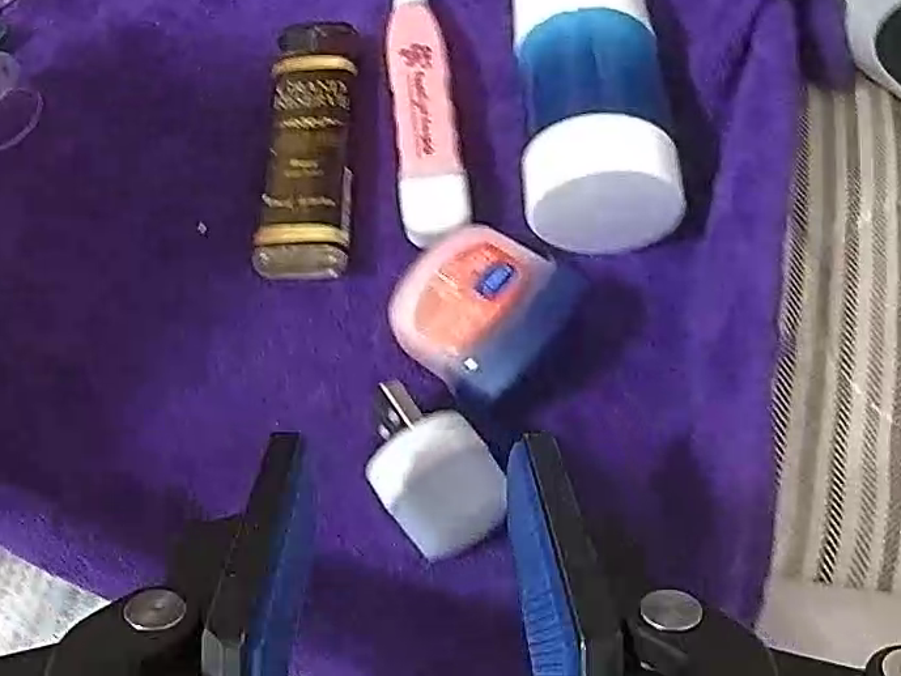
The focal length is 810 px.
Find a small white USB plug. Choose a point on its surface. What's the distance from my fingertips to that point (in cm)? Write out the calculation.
Where the fingertips would meet: pixel (418, 474), depth ≈ 12.9 cm
Small white USB plug: pixel (436, 476), depth ≈ 14.7 cm
Ahead = object depth − fingertip depth = 14.7 − 12.9 = 1.8 cm
Right of the fingertips ≈ 0.3 cm
Down from the fingertips ≈ 0.5 cm
Straight-line distance = √(ahead² + right² + down²) = √(1.8² + 0.3² + 0.5²) = 1.9 cm
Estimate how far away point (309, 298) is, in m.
0.193
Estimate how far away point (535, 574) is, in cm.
9.6
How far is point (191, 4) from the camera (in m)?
0.253
